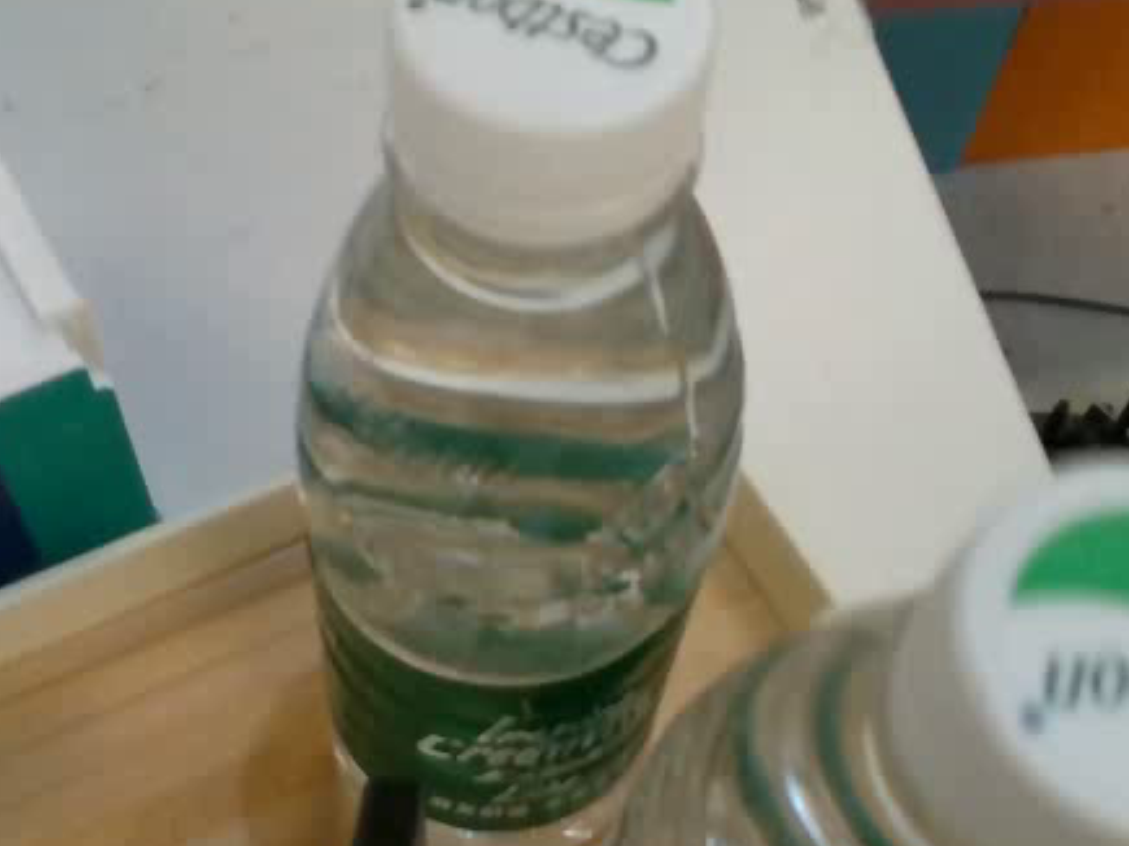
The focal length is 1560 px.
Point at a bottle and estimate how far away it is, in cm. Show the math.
Pixel: (520, 411)
Edge pixels: (302, 397), (740, 397)
Apparent span = 740 − 302 = 438 px
Real span ≈ 5.3 cm
Depth = focal length × real span / apparent span = 1560 × 5.3 / 438 = 18.9 cm
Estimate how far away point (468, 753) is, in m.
0.24
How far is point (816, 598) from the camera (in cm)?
32.1
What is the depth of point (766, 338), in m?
0.36
